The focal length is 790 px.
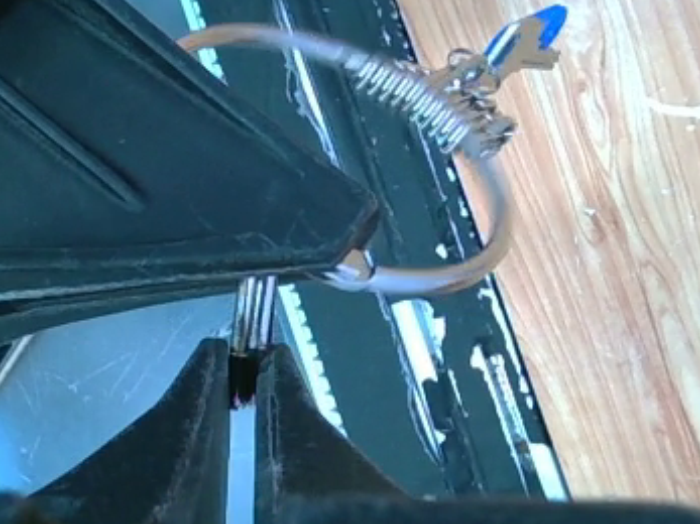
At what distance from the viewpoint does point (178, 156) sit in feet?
0.418

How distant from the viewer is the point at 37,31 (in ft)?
0.437

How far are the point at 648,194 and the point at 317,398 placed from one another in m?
0.224

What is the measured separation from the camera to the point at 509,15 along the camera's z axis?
0.410 metres

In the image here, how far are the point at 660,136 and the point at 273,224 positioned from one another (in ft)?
1.028

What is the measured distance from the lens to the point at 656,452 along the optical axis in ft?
1.345

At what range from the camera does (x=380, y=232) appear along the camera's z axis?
46.0cm

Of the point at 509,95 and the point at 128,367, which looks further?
the point at 128,367

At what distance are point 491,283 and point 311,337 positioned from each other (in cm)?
11.7

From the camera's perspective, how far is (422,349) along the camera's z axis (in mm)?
457

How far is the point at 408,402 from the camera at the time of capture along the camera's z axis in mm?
464

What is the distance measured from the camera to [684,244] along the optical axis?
390mm

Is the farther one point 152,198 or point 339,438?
point 152,198

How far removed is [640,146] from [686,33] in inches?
2.16

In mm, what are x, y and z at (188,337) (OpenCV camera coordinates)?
(-110, 51, 525)

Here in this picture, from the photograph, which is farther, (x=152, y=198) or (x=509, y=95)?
(x=509, y=95)

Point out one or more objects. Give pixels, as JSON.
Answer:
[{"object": "keyring", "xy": [430, 107]}]

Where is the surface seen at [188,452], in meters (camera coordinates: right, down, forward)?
(-0.019, 0.022, 0.090)
